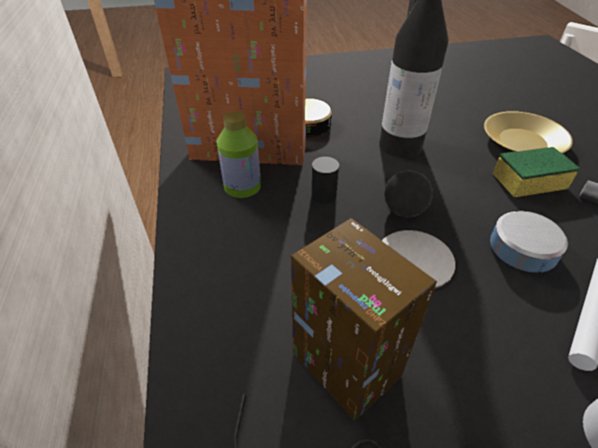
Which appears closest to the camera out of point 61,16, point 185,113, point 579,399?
point 579,399

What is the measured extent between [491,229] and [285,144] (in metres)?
0.334

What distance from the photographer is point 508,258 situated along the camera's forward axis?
527mm

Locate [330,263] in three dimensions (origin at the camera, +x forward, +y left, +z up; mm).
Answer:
(330, -25, -32)

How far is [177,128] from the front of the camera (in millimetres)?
780

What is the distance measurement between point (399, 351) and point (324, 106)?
52.3 centimetres

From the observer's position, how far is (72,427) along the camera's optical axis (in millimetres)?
631

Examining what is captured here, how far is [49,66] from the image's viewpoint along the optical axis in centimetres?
74.7

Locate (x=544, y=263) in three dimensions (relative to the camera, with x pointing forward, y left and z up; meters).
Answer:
(0.511, -0.303, -0.049)

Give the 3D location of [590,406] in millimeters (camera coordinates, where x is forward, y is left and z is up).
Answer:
(397, -280, -175)

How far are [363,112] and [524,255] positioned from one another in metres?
0.432

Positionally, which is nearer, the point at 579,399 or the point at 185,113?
the point at 579,399

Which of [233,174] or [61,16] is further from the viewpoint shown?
[61,16]

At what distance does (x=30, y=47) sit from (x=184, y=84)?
292mm

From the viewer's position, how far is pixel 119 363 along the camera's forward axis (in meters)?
0.885

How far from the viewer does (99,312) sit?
2.671 feet

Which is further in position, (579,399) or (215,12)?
(215,12)

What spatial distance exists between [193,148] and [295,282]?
417 mm

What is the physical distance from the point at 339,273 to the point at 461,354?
0.216 metres

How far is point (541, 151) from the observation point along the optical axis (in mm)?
651

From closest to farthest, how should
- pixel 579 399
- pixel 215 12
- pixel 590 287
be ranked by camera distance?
pixel 579 399 < pixel 590 287 < pixel 215 12

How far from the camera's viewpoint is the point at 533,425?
39.5 cm

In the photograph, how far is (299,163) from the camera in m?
0.692
